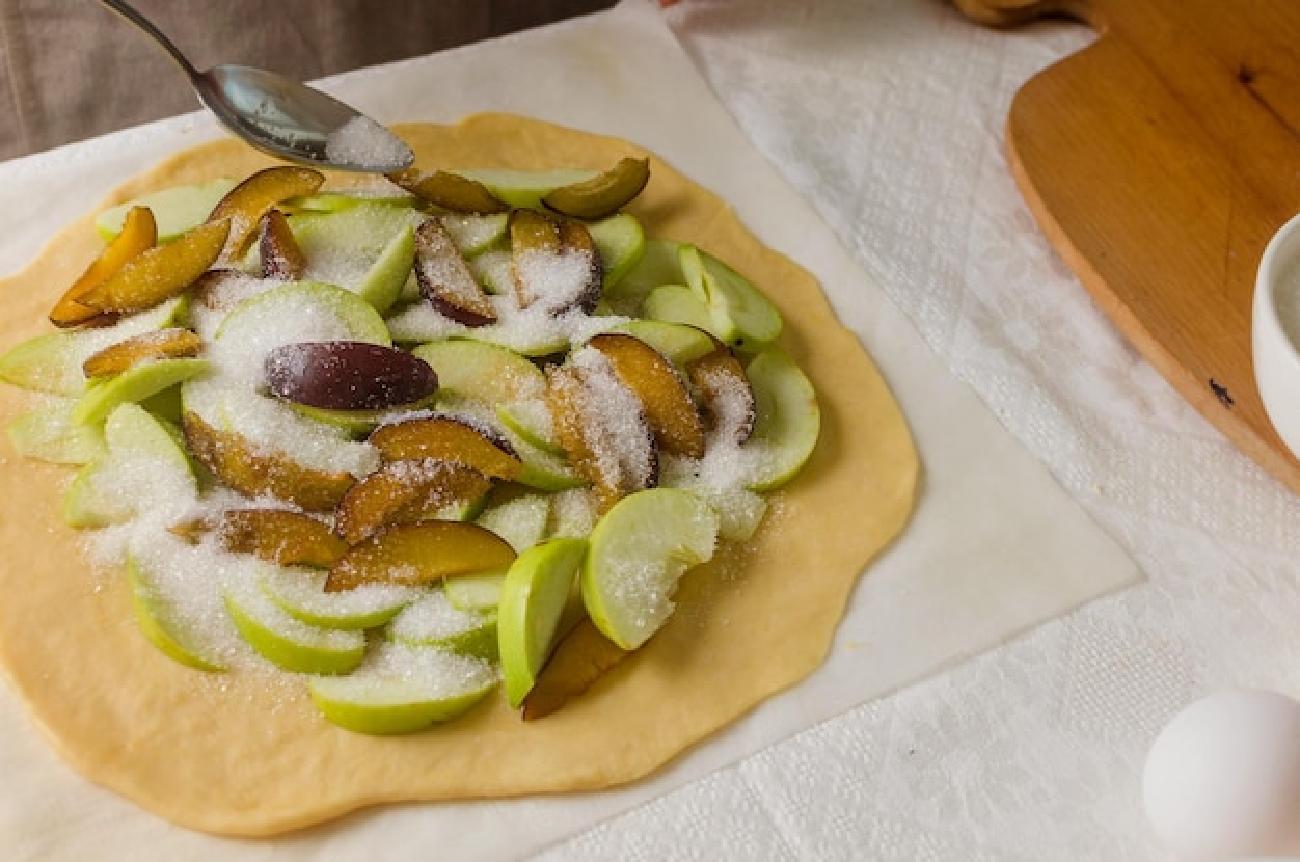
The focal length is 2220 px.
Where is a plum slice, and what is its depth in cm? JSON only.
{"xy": [420, 555], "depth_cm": 71.0}
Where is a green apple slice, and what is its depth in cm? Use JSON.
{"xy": [403, 690], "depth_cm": 68.9}
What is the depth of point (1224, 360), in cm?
82.4
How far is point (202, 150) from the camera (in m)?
0.86
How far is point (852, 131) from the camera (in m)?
0.94
